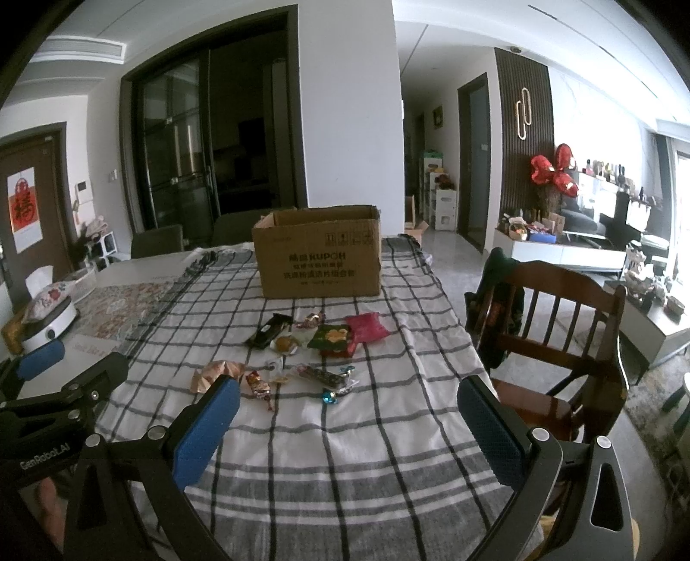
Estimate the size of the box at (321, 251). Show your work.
Physical span ≈ 22.8 cm
Edges: (255, 254), (380, 250)
Apparent span = √((380 − 255)² + (254 − 250)²) = 125 px
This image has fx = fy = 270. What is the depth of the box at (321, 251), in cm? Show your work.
Distance = focal length × physical span / apparent span = 270 × 22.8 / 125 = 49.2 cm
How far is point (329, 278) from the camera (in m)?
0.491
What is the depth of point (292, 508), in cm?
17.8
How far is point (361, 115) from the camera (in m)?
1.288
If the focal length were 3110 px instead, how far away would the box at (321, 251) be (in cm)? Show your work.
Distance = focal length × physical span / apparent span = 3110 × 22.8 / 125 = 567.3 cm
